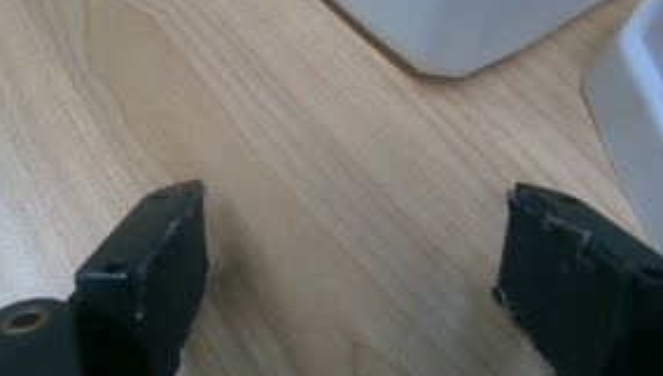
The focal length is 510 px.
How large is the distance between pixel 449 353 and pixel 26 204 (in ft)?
0.321

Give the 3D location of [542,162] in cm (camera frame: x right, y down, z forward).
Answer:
(5.0, -0.6, 12.4)

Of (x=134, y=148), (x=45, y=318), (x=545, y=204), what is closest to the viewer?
(x=45, y=318)

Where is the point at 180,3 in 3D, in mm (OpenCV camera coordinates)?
(-44, -54, 147)

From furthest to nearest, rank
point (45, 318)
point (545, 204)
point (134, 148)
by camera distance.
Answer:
point (134, 148) → point (545, 204) → point (45, 318)

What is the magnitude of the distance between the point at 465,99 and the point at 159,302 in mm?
95

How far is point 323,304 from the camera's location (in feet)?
0.339

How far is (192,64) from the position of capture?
136mm

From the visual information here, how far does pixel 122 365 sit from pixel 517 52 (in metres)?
0.125

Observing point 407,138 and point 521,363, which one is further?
point 407,138

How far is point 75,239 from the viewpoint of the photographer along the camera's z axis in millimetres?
108

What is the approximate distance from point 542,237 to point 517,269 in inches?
0.42

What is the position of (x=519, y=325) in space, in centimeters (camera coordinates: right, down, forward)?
(3.8, 2.8, 10.3)

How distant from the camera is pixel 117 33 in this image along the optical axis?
0.460ft

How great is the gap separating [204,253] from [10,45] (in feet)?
0.311

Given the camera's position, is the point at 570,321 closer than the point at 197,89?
Yes

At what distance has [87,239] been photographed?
0.108 m

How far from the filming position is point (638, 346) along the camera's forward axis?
0.067 m

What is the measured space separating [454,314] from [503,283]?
0.040 feet

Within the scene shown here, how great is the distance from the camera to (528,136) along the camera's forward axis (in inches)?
5.02

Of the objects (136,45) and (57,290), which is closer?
(57,290)

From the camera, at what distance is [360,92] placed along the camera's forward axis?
5.23 inches

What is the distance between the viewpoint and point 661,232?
0.111m
